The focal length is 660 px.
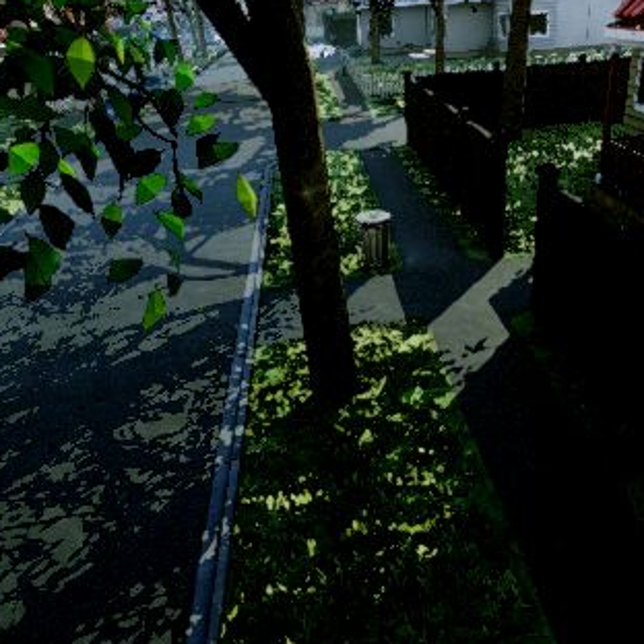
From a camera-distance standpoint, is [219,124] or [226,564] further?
[219,124]

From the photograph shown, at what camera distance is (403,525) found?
619 centimetres

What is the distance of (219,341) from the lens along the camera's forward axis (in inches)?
431

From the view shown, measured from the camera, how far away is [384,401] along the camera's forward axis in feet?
28.1

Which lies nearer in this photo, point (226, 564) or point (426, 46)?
point (226, 564)

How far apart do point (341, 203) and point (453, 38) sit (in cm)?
3363

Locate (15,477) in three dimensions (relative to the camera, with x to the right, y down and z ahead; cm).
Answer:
(-366, 191, 805)

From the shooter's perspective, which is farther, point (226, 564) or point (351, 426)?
point (351, 426)

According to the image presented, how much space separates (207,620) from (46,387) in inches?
219

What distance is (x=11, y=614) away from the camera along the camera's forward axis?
6.06 meters

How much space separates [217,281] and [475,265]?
5034mm

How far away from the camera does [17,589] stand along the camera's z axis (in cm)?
635

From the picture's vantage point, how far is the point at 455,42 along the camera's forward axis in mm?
45954

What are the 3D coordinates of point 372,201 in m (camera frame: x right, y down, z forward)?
(1.36, -2.98, 17.30)

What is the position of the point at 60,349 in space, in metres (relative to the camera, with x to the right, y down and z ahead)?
(-4.25, 0.52, 11.23)

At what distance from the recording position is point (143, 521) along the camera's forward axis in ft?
23.2

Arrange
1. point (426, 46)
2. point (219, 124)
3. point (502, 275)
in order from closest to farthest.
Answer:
point (502, 275) → point (219, 124) → point (426, 46)

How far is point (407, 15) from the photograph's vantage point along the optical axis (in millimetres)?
52843

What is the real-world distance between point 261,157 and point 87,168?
22064 mm

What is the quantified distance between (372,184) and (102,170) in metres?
10.6

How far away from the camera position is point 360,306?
1139cm

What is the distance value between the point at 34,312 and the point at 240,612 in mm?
8879

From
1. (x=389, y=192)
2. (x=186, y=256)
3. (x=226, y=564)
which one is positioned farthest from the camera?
(x=389, y=192)
